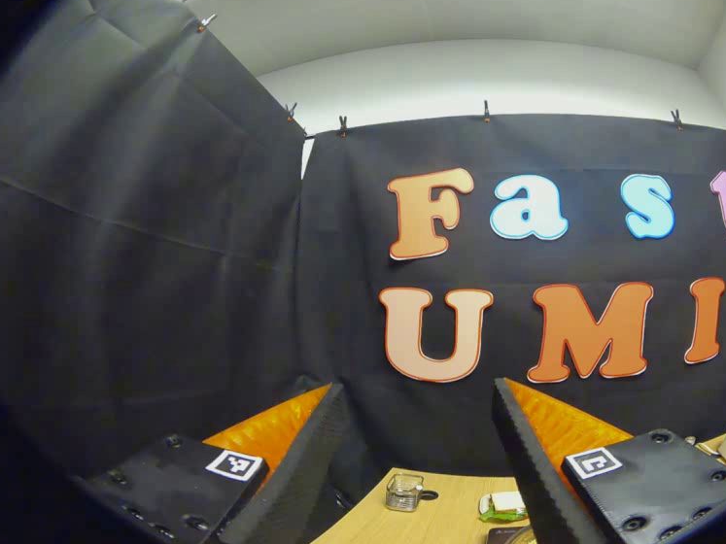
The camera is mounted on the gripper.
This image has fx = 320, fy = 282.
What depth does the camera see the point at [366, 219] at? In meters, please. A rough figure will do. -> Roughly 1.11 meters.
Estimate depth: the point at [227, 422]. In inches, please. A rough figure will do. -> Looks like 26 inches.
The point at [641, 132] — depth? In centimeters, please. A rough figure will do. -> Close to 68 centimeters.
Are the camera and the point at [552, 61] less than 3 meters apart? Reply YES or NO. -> YES
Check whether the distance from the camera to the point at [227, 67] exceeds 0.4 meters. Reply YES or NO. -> YES
